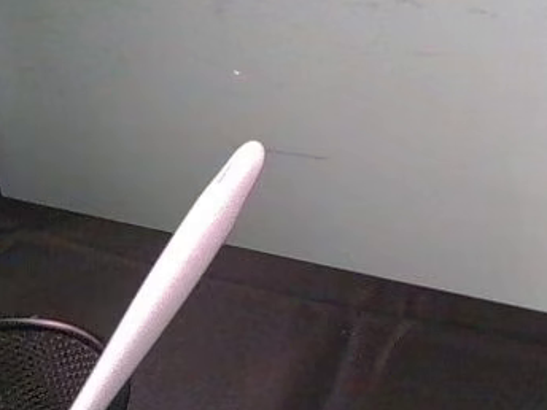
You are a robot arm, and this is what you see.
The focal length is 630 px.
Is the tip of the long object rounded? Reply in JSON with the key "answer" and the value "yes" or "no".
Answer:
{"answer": "yes"}
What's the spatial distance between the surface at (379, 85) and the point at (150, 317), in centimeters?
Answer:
56.3 centimeters.
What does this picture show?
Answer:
A long, pale object with a rounded tip reaches up from the bottom left, in front of a grey panel and a dark surface, with part of a black mesh container in the lower left corner.
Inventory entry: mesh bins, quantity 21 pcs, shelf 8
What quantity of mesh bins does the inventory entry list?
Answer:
21 pcs
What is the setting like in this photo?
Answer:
There is a dark, slightly creased surface below a plain grey panel.
